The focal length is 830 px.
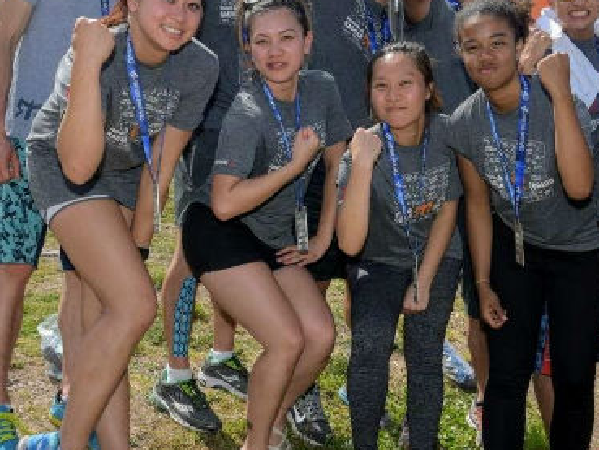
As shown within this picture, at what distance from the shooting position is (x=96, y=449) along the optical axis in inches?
154

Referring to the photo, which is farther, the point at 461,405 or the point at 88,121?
the point at 461,405

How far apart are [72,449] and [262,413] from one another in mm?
742

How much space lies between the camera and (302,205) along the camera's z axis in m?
3.56

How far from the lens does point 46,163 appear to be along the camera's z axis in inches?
123

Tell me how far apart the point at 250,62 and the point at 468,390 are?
235 cm

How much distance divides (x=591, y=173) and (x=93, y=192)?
1.83m

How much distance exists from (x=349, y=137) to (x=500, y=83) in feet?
2.54

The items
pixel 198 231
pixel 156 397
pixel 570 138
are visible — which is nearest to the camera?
pixel 570 138

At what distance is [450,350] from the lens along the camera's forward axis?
5129mm

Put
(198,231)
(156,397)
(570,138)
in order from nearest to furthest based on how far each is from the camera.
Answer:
(570,138) < (198,231) < (156,397)

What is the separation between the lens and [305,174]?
359 centimetres

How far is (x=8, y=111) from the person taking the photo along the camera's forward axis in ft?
12.0

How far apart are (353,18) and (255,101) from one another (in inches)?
31.3

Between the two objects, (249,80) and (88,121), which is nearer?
(88,121)

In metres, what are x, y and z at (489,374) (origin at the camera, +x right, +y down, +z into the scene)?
(0.74, 0.59, 3.23)

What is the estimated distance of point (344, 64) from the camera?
390cm

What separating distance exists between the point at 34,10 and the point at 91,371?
1.53 m

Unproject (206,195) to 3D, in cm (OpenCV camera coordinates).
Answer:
(-37, -13, 356)

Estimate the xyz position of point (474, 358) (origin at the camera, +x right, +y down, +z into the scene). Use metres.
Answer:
(0.83, 0.63, 3.91)

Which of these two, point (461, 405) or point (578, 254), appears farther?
point (461, 405)

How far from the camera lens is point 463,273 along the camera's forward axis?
3.73m

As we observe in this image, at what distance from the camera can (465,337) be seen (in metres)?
5.78
